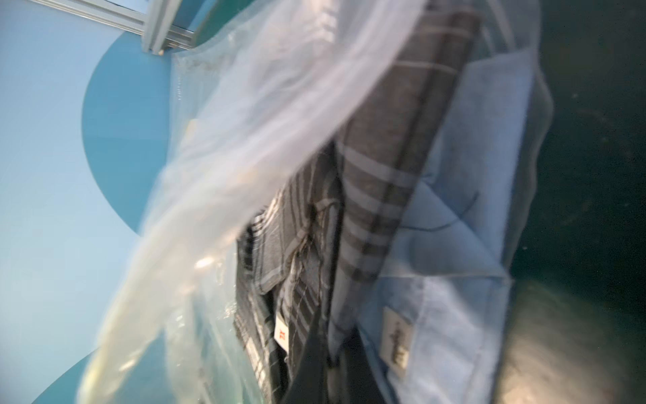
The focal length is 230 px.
Q: From the camera, how far is pixel (79, 107)?
(a) 27 cm
(b) 47 cm
A: b
Q: please estimate depth for pixel (142, 44)
(a) 52 cm
(b) 29 cm
A: a
Q: Please report the distance between the lens and pixel (116, 41).
(a) 29 cm
(b) 85 cm
(c) 49 cm
A: c
Q: please estimate depth for pixel (584, 357)
(a) 8 cm
(b) 13 cm
A: a
Q: Work out how far pixel (360, 355) is from the camera's viewpoint.
(a) 7 cm
(b) 31 cm
(c) 15 cm
A: a
